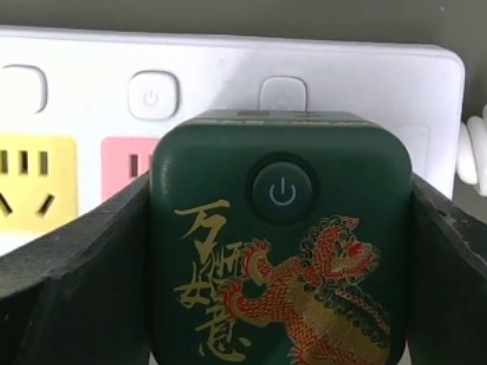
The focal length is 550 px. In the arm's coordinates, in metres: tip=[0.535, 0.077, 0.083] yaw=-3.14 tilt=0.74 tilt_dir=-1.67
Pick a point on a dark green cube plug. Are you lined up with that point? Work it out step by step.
Dark green cube plug: pixel (282, 207)
Where the gripper would land if lowered vertically: (281, 181)
Offset right in the image ≈ -0.003 m
Offset up in the image ≈ 0.004 m
Image right, in the arm's axes = (cos(yaw), sin(yaw)) = (cos(-3.14), sin(-3.14)) = (-1.000, -0.002)
Image up, in the arm's axes = (-sin(yaw), cos(yaw)) = (0.002, -1.000)
Move = offset right × image right + offset up × image up = -0.003 × (-1.000, -0.002) + 0.004 × (0.002, -1.000) = (0.003, -0.004) m
New position = tip + move = (0.535, 0.077) + (0.003, -0.004) = (0.538, 0.073) m
Length of the move = √(0.003² + (-0.004)²) = 0.005 m
Lined up (within 0.02 m)? 0.005 < 0.02, so yes
